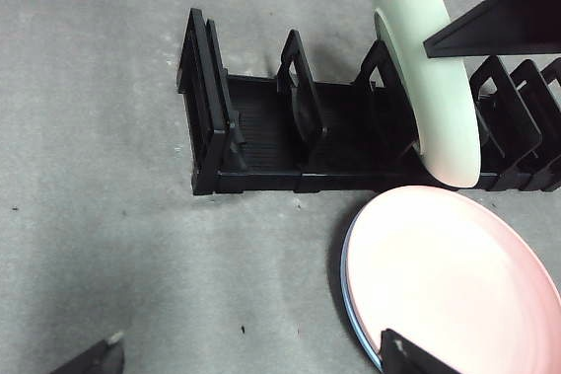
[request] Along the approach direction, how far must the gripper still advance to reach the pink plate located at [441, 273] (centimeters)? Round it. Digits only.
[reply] 25
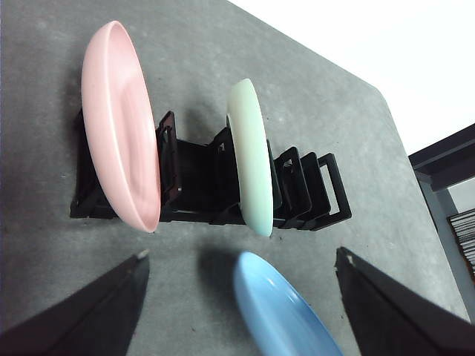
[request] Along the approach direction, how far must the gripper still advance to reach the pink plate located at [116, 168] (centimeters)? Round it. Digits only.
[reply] 13
